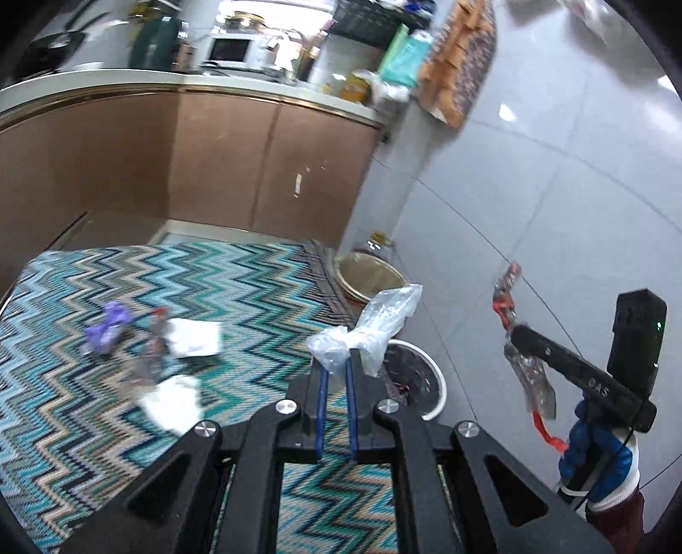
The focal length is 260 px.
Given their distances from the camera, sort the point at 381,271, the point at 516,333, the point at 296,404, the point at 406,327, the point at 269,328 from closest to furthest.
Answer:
the point at 296,404
the point at 516,333
the point at 269,328
the point at 406,327
the point at 381,271

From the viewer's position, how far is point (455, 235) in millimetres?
700

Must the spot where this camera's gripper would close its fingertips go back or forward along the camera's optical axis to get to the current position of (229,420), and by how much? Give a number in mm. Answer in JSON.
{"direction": "forward", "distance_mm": 90}

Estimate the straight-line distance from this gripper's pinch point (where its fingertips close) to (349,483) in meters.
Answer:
0.18

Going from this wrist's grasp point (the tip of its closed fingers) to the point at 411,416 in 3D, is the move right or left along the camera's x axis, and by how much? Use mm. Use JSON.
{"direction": "right", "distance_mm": 24}

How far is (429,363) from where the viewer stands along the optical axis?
660 millimetres

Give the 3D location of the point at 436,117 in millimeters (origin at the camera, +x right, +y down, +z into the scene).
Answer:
(372, -638, 785)

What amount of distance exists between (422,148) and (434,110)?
0.586 feet

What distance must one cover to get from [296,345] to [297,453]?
261 mm

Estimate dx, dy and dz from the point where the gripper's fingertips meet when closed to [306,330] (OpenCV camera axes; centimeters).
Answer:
(-4.2, 2.4, 21.7)

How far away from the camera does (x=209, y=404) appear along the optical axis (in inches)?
8.85

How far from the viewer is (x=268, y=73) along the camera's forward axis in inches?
42.34

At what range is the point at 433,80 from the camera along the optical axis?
24.80 inches

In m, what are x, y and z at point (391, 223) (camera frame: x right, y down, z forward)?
(0.228, -0.268, 1.078)

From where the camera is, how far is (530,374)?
16.2 centimetres

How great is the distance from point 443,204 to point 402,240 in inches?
10.10

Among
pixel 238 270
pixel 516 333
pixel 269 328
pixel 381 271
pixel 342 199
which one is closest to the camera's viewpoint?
pixel 516 333

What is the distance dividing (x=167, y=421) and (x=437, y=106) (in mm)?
1034

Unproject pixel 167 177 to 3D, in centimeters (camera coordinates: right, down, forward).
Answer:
(-76.5, -49.5, 92.1)

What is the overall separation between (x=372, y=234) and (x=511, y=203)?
2.134 feet

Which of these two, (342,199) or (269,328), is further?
(342,199)

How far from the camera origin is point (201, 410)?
216 millimetres

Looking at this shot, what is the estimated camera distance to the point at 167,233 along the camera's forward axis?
1100mm

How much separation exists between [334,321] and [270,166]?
901mm

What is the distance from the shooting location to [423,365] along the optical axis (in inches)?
26.46

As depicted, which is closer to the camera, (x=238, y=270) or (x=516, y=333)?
(x=516, y=333)

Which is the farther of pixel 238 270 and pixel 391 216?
pixel 391 216
